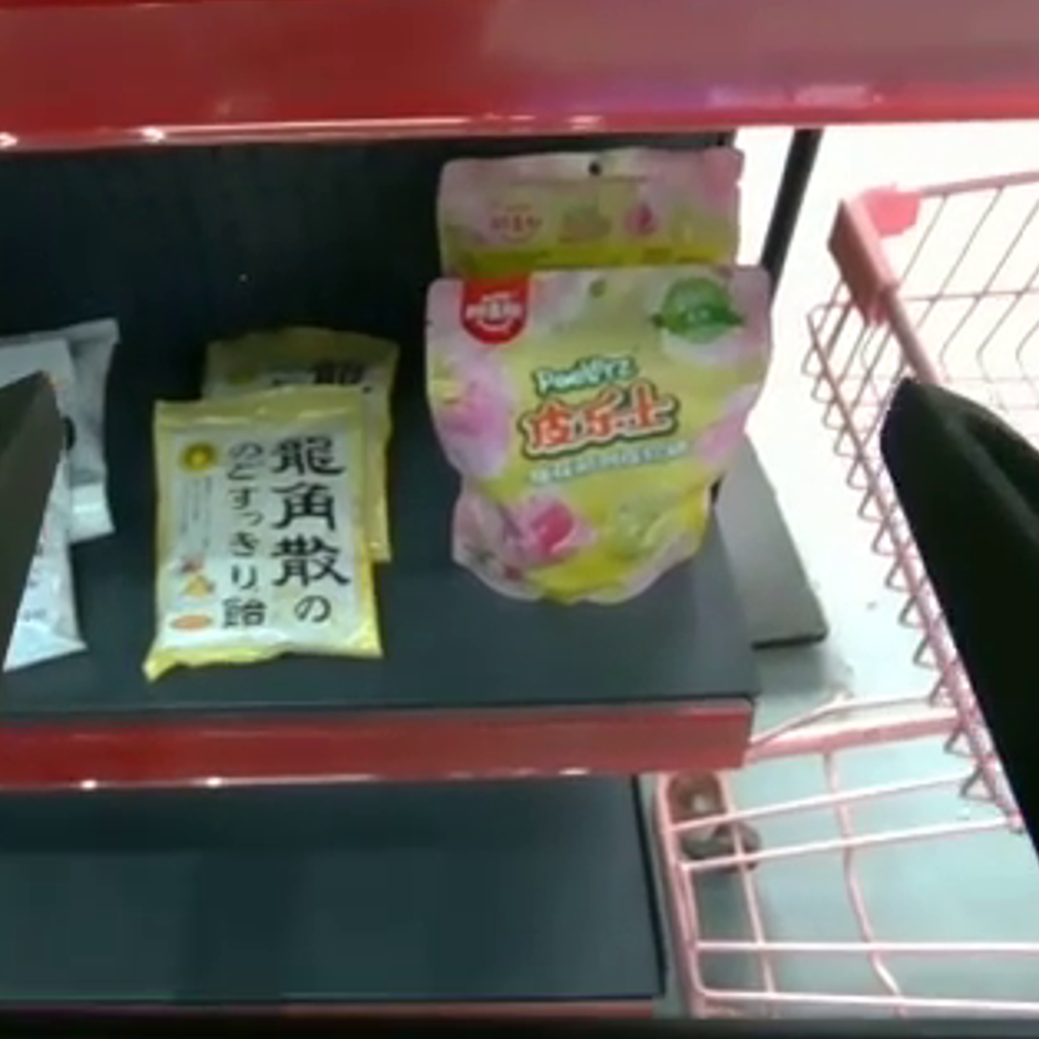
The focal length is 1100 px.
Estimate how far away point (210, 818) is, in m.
0.950
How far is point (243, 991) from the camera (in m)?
0.863
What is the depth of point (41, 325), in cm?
76.0
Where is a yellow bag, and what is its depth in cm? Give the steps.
Position in the image: (266, 570)
Edge pixels: (161, 536), (363, 523)
Span in the image = √((363 − 161)² + (536 − 523)²) = 202 px
Real span ≈ 11.7 cm
Depth = focal length × real span ÷ span in the image = 1100 × 11.7 ÷ 202 = 63.7 cm
